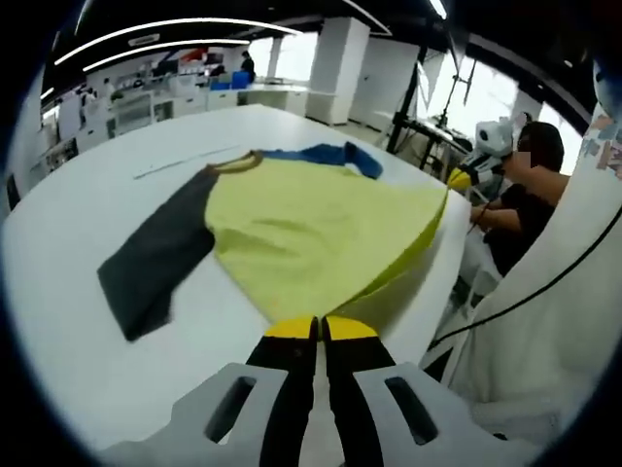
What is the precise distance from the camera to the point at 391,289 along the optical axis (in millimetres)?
239

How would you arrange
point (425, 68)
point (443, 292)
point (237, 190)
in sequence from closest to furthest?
point (443, 292), point (237, 190), point (425, 68)

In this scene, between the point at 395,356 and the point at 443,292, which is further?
the point at 443,292

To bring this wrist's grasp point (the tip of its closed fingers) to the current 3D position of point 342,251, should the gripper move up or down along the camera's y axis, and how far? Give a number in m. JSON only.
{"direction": "up", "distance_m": 0.025}

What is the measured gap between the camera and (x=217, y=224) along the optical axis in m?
0.258

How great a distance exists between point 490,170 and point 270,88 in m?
3.178

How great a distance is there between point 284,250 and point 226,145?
0.400 metres

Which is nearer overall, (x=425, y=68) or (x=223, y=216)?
(x=223, y=216)

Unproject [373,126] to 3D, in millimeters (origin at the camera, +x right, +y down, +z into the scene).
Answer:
(1283, -2468, 4326)

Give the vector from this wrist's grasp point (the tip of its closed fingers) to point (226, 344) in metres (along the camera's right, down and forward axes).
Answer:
(-0.083, 0.055, 0.033)

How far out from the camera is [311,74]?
139.65 inches

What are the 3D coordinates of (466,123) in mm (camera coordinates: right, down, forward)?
(2713, -1993, 2682)

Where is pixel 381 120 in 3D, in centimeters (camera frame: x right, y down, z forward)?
(142.9, -256.1, 411.6)

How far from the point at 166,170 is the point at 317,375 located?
46.8 cm

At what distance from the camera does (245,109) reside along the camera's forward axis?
85.9cm

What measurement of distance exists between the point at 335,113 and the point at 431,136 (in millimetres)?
3825

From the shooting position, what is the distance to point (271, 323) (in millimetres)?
183

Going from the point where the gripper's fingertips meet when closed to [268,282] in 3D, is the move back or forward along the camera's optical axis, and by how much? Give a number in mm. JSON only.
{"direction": "forward", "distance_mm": 91}

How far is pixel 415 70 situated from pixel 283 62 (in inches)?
211.63

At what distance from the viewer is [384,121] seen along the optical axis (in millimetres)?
4085

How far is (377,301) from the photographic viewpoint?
0.224 m

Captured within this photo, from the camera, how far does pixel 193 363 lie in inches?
5.28

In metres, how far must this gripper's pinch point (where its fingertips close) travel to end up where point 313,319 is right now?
0.023

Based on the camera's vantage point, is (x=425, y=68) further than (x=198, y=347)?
Yes

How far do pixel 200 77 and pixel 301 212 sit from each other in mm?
5859

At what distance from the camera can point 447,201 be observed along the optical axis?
1.566 ft

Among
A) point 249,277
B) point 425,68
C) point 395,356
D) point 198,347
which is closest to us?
point 198,347
